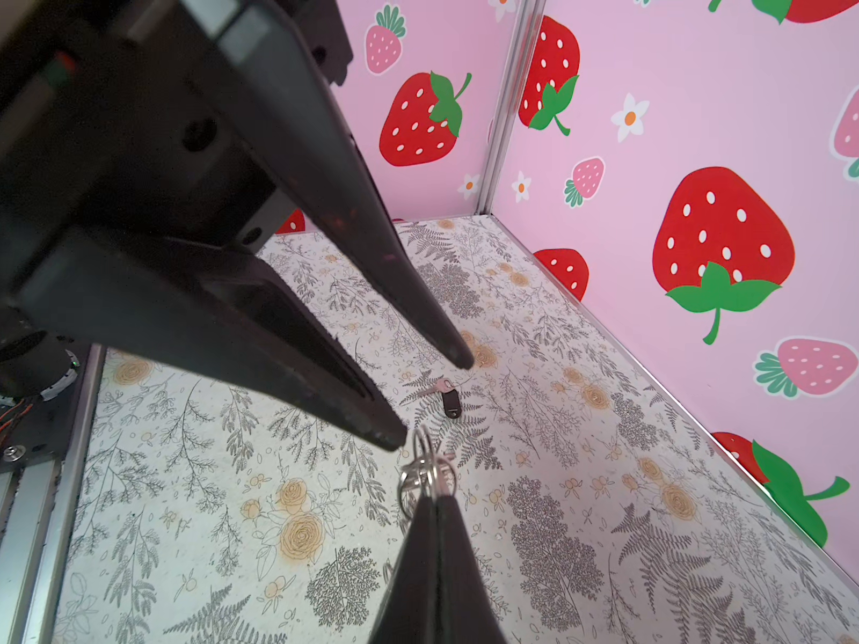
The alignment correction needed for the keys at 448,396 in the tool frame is 2 cm right and 22 cm down.
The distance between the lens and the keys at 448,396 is 48 cm.
